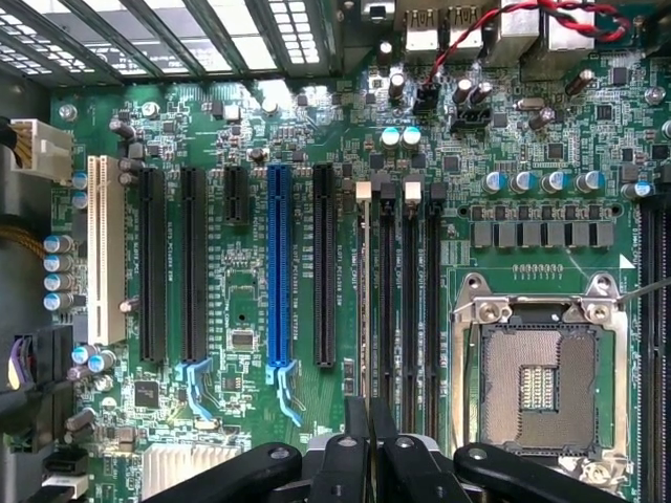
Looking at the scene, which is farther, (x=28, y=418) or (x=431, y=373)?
(x=431, y=373)

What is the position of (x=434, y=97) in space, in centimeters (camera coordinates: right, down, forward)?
(4.3, -6.7, 17.5)

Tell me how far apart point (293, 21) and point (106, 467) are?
0.218 m

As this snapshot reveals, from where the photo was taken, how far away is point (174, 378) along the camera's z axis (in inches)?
7.78

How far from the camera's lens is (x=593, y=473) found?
179 millimetres

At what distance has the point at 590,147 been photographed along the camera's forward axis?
0.597 feet

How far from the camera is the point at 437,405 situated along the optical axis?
0.186 m

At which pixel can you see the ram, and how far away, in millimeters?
(365, 283), 186 millimeters

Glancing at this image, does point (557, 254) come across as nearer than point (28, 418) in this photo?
No

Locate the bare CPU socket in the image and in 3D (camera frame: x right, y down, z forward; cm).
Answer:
(539, 378), at (9.1, 5.5, 18.3)

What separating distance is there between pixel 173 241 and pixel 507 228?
0.505 ft

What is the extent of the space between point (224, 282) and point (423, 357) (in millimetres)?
98

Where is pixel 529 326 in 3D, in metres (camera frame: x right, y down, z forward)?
(0.087, 0.031, 0.183)

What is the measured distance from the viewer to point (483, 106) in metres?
0.185

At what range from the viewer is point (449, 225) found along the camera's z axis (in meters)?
0.187

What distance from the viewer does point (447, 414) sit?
0.186 m

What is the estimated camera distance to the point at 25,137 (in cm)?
17.2

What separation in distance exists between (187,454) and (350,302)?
105 mm
